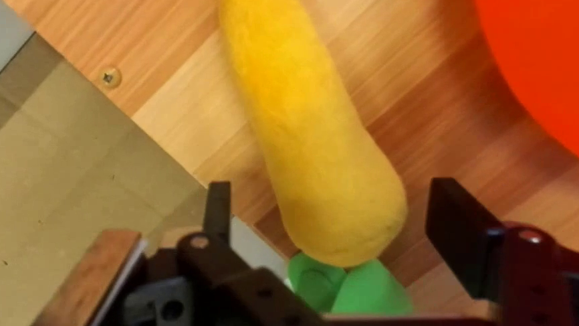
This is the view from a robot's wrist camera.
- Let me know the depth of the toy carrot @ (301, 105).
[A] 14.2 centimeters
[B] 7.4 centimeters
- [A] 14.2 centimeters
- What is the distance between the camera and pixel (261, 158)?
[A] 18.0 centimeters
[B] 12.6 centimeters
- [A] 18.0 centimeters
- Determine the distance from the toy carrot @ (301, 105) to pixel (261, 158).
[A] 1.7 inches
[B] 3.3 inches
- [A] 1.7 inches
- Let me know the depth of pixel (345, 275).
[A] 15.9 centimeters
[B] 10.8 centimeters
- [A] 15.9 centimeters
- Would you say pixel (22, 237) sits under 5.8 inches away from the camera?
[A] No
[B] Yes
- [A] No
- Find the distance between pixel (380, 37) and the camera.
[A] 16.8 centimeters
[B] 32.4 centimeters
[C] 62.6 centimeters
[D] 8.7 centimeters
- [A] 16.8 centimeters
